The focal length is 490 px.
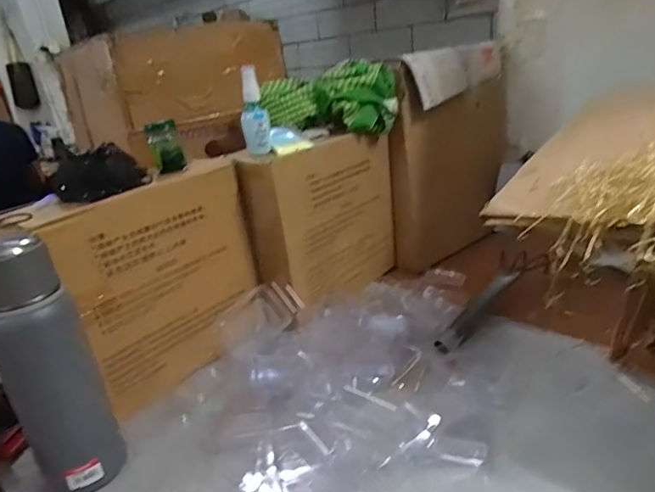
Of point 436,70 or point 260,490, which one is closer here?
point 260,490

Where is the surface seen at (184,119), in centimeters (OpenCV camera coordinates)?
(-24.6, -21.9, 84.9)

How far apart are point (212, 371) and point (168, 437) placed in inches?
4.99

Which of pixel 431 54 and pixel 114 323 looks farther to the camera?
pixel 431 54

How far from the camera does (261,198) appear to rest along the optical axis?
0.709 m

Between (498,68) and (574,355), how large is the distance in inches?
24.21

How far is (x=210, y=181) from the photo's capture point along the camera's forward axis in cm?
68.3

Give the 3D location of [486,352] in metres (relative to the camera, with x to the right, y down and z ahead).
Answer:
(0.217, 0.145, 0.669)

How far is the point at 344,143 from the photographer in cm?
79.1

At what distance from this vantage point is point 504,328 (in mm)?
721

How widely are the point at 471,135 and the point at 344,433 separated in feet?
2.240

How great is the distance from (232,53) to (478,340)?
25.90 inches

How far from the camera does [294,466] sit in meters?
0.504

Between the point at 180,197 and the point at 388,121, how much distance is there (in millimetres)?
356

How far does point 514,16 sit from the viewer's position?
101.4cm

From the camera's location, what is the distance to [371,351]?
64.1cm

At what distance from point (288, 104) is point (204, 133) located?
0.183m

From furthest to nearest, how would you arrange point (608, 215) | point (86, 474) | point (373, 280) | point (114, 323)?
point (373, 280)
point (114, 323)
point (86, 474)
point (608, 215)

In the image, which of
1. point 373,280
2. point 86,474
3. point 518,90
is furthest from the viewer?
point 518,90

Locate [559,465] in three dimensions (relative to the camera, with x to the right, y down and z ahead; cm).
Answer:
(22.6, 21.4, 47.7)

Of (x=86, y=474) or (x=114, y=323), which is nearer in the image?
(x=86, y=474)

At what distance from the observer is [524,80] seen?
3.324 feet

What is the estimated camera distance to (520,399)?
1.892ft
